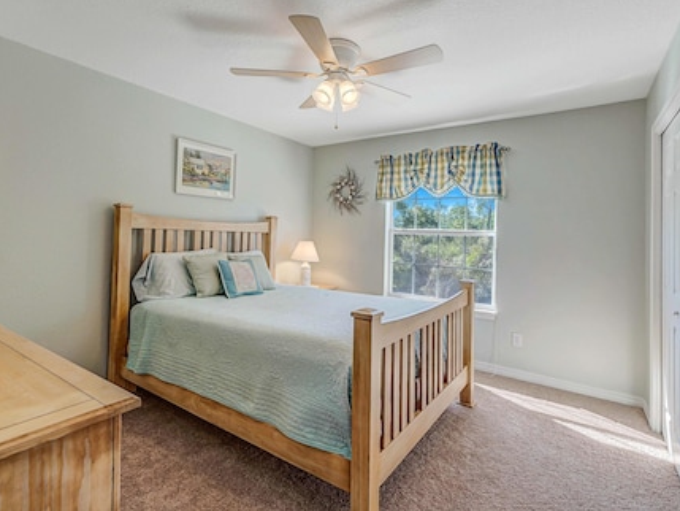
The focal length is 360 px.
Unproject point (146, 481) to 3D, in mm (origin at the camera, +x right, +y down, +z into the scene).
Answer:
(-977, 1143, 1904)

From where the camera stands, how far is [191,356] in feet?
7.26

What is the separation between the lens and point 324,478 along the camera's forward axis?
160 cm

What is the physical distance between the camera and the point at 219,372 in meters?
2.03

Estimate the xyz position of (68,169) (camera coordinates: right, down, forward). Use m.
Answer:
(-1.89, -0.61, 2.57)

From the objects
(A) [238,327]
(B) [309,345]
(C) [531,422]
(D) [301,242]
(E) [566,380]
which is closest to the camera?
(B) [309,345]

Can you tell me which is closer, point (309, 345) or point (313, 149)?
point (309, 345)

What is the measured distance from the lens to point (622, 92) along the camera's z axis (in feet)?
8.62

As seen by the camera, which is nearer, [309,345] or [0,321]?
[309,345]

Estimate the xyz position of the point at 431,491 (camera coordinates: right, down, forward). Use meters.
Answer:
(0.47, 1.18, 1.83)

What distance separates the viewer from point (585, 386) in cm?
300

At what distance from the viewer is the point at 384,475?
5.26 feet

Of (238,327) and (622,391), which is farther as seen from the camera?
(622,391)

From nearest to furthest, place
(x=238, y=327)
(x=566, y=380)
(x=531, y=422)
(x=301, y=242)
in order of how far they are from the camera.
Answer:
(x=238, y=327)
(x=531, y=422)
(x=566, y=380)
(x=301, y=242)

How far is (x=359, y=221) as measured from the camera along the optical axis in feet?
14.0

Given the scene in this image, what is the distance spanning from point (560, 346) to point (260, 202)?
3.25 m

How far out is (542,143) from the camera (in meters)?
3.14

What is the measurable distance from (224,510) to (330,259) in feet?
9.96

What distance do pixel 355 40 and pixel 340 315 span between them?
1.67 m

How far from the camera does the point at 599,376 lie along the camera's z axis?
294cm

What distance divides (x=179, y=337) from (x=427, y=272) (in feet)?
8.39

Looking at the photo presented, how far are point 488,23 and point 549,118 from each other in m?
1.64

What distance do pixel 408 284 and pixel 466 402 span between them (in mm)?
1538
